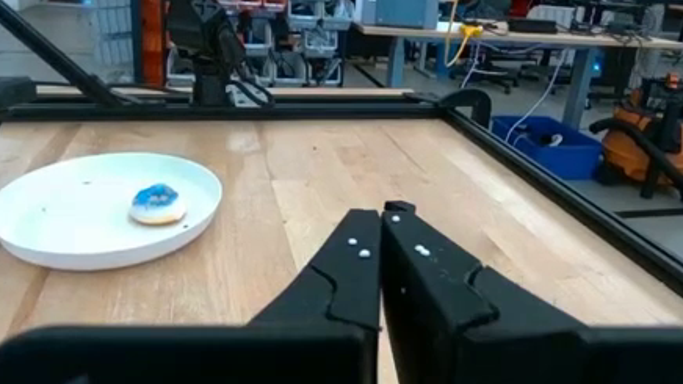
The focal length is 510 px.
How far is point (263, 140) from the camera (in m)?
0.668
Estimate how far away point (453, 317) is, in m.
0.061
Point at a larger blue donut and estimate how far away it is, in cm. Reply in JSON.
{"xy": [154, 196], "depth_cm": 45.3}
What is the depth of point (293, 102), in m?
0.803
